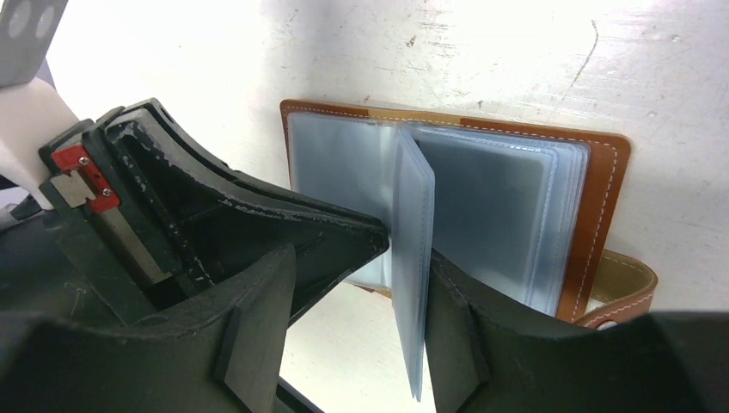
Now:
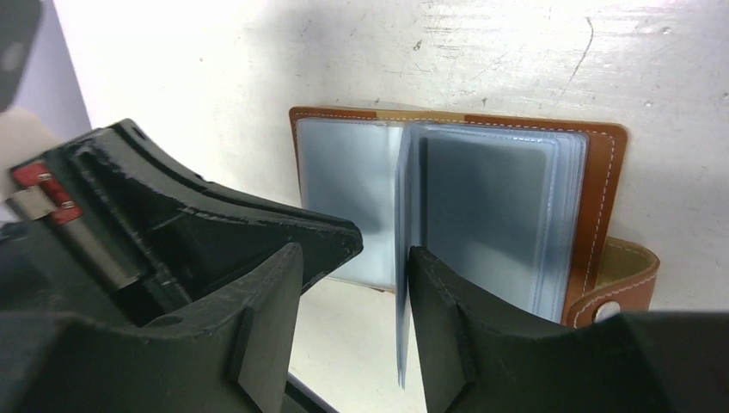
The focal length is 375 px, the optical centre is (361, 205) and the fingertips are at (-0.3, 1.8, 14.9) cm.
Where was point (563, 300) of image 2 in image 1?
[555, 313]
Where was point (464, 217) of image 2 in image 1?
[456, 225]
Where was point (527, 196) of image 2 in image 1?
[522, 206]
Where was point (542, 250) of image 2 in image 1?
[534, 263]
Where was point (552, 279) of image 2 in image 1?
[543, 292]
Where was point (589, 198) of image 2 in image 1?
[587, 210]
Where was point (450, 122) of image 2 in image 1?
[445, 125]
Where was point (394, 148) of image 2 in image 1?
[385, 148]
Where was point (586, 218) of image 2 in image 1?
[583, 231]
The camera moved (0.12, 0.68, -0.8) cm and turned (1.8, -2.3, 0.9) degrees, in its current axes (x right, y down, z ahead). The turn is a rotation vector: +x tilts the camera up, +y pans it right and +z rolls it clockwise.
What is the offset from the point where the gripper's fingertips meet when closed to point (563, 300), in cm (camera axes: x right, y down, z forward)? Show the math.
Same point in image 1: (555, 313)
Lens distortion: small
Corrected for the turn = (555, 313) rotated by (-1.8, 2.3, -0.9) degrees = (578, 325)
Disparity in y = 325 - 300 = 25 px
Pixels from centre = 325 - 205 = 120 px
Depth = (focal length * move down - pixels from centre * move ahead) / disparity = (375 * 0.68 - 120 * (-0.8)) / 25 = (255 - (-96)) / 25 = 351 / 25 = 14.0 cm
Right of the camera = (x - centre x) * depth / focal length = (563 - 361) * 14.0 / 375 = 7.5 cm
Down from the camera = (y - centre y) * depth / focal length = (300 - 205) * 14.0 / 375 = 3.5 cm
Offset = (right, down, depth) - fingertips = (7.5, 3.5, 14.0) - (-0.3, 1.8, 14.9) = (7.8, 1.7, -0.9) cm
If I closed now, would that point be between the fingertips? no
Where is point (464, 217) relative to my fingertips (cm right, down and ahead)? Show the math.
Same point in image 1: (456, 225)
Lens distortion: small
Corrected for the turn = (456, 225) rotated by (-1.8, 2.3, -0.9) degrees = (473, 235)
Disparity in y = 235 - 217 = 18 px
Pixels from centre = 235 - 205 = 30 px
Depth = (focal length * move down - pixels from centre * move ahead) / disparity = (375 * 0.68 - 30 * (-0.8)) / 18 = (255 - (-24)) / 18 = 279 / 18 = 15.5 cm
Right of the camera = (x - centre x) * depth / focal length = (464 - 361) * 15.5 / 375 = 4.3 cm
Down from the camera = (y - centre y) * depth / focal length = (217 - 205) * 15.5 / 375 = 0.5 cm
Offset = (right, down, depth) - fingertips = (4.3, 0.5, 15.5) - (-0.3, 1.8, 14.9) = (4.6, -1.3, 0.6) cm
If I closed now, would that point be between the fingertips? maybe
